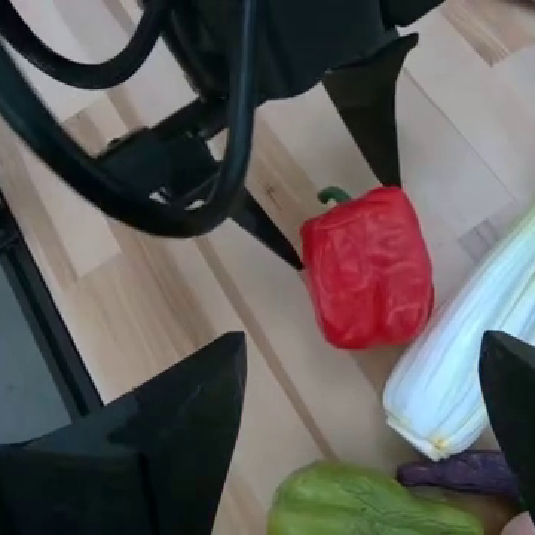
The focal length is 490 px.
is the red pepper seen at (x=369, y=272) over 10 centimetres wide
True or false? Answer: false
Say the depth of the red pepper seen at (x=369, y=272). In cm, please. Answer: roughly 22.8 centimetres
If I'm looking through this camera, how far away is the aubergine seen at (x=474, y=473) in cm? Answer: roughly 23.8 centimetres
